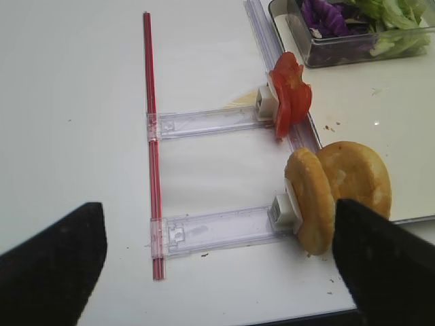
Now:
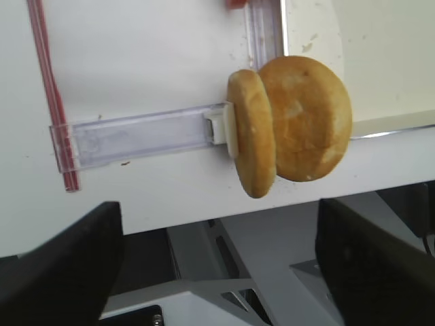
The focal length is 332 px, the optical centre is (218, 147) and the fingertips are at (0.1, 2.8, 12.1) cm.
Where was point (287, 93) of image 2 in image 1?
[331, 168]
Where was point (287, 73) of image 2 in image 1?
[327, 155]
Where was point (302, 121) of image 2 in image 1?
[348, 182]
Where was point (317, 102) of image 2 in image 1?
[354, 161]
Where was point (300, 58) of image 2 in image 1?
[333, 143]
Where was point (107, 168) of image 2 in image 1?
[190, 259]
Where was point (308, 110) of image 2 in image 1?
[350, 171]
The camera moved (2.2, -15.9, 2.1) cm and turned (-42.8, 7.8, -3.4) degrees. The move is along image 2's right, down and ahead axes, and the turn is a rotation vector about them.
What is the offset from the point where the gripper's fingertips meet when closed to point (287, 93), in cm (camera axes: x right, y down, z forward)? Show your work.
In image 1: (331, 168)
Lens distortion: small
Without the rotation = (331, 168) rotated by (42.8, -7.8, 3.4) degrees = (311, -110)
Parallax in y = -110 − 93 = -203 px
Pixels from centre = -110 − 147 = -257 px
Depth = (focal length × move down − pixels from centre × move ahead) ÷ parallax = (332 × (-15.9) − (-257) × 2.1) ÷ (-203) = (-5278.8 − (-539.7)) ÷ (-203) = -4739.1 ÷ (-203) = 23.3 cm
Right of the camera = (x − centre x) × depth ÷ focal length = (287 − 218) × 23.3 ÷ 332 = 4.8 cm
Down from the camera = (y − centre y) × depth ÷ focal length = (93 − 147) × 23.3 ÷ 332 = -3.8 cm
From the fingertips = (right, down, depth) − fingertips = (4.8, -3.8, 23.3) − (0.1, 2.8, 12.1) = (4.7, -6.6, 11.2) cm
Between the fingers? no
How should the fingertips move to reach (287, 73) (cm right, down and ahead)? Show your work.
In image 1: (327, 155)
Lens distortion: small
Without the rotation = (327, 155) rotated by (42.8, -7.8, 3.4) degrees = (311, -131)
Parallax in y = -131 − 73 = -204 px
Pixels from centre = -131 − 147 = -278 px
Depth = (focal length × move down − pixels from centre × move ahead) ÷ parallax = (332 × (-15.9) − (-278) × 2.1) ÷ (-204) = (-5278.8 − (-583.8)) ÷ (-204) = -4695 ÷ (-204) = 23.0 cm
Right of the camera = (x − centre x) × depth ÷ focal length = (287 − 218) × 23.0 ÷ 332 = 4.8 cm
Down from the camera = (y − centre y) × depth ÷ focal length = (73 − 147) × 23.0 ÷ 332 = -5.1 cm
From the fingertips = (right, down, depth) − fingertips = (4.8, -5.1, 23.0) − (0.1, 2.8, 12.1) = (4.7, -7.9, 10.9) cm
Between the fingers? no
